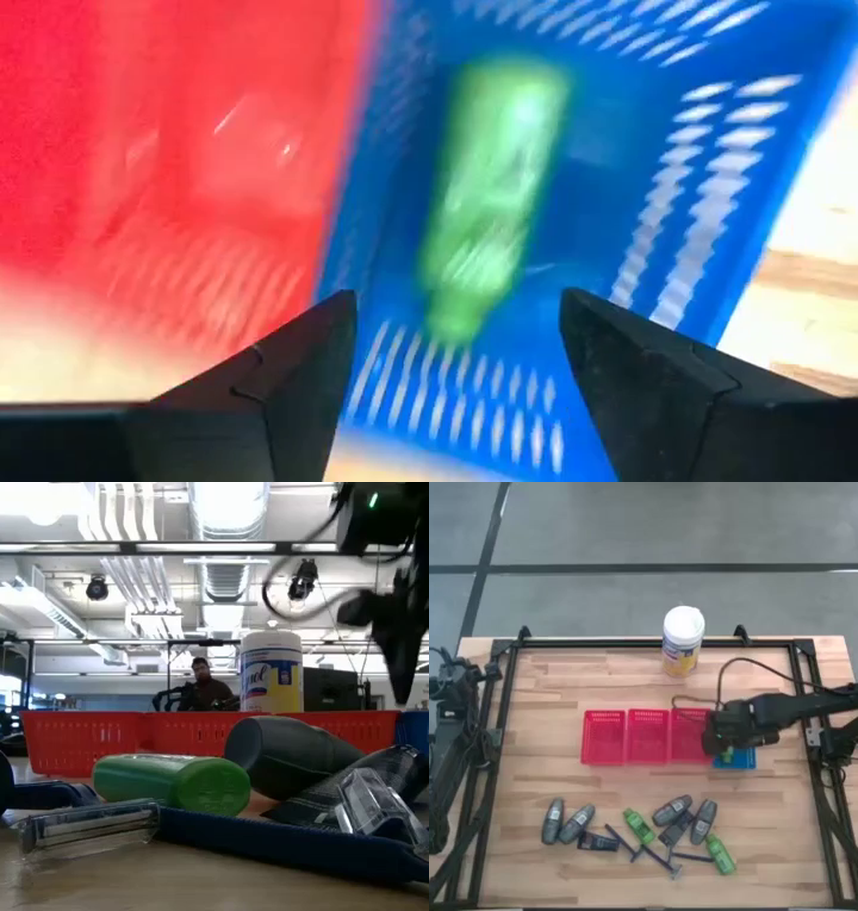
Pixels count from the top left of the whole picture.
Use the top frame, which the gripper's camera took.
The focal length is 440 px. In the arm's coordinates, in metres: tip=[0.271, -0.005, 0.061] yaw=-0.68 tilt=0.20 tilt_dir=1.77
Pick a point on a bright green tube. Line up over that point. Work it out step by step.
Bright green tube: pixel (490, 201)
Going straight down, the gripper lands at: (475, 264)
Error right in the image ≈ 0.004 m
Error up in the image ≈ 0.022 m
Image right, in the arm's axes = (cos(yaw), sin(yaw)) = (cos(-0.68), sin(-0.68)) = (0.778, -0.629)
Image up, in the arm's axes = (-sin(yaw), cos(yaw)) = (0.629, 0.778)
Move = error right × image right + error up × image up = 0.004 × (0.778, -0.629) + 0.022 × (0.629, 0.778) = (0.017, 0.015) m
Target = tip + move = (0.271, -0.005) + (0.017, 0.015) = (0.288, 0.010) m
Distance to move = √(0.017² + 0.015²) = 0.023 m
Lined up before moving (within 0.02 m)? 0.023 ≥ 0.02, so no
